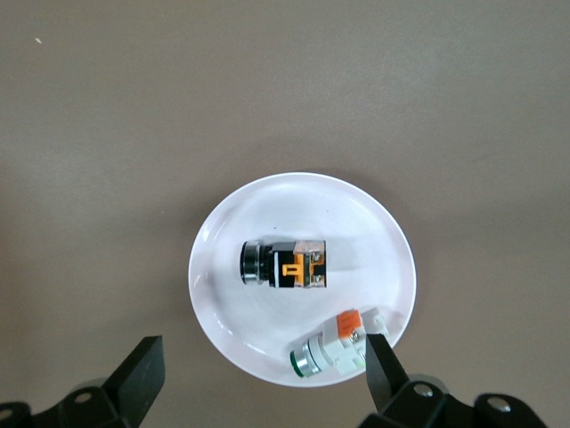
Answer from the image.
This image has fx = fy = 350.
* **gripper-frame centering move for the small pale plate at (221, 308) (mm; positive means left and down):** (45, 37)
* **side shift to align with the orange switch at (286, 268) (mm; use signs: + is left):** -11
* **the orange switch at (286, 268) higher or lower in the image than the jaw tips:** higher
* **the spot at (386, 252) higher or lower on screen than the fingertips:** higher
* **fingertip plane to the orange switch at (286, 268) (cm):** 9.6
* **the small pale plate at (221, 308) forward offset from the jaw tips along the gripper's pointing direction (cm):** 13.5
